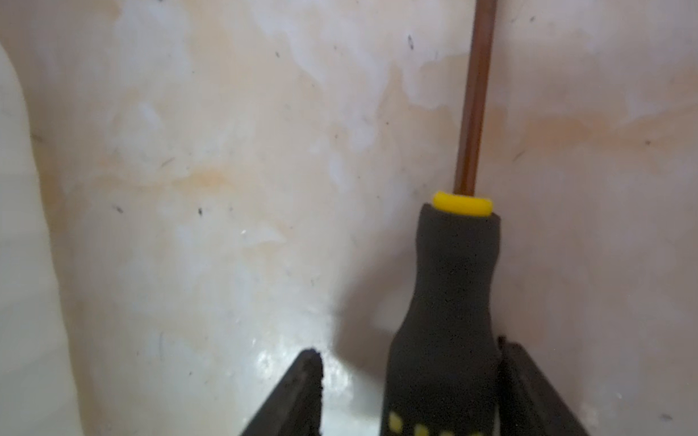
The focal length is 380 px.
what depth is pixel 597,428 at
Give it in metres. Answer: Roughly 0.089 m.
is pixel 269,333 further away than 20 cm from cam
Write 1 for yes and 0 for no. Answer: 0
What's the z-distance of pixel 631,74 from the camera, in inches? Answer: Roughly 2.9 in.
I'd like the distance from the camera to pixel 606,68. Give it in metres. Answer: Roughly 0.074 m.
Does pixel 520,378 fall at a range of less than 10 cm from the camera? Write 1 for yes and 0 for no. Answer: 1
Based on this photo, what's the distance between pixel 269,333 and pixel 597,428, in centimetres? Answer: Roughly 8.4 cm.
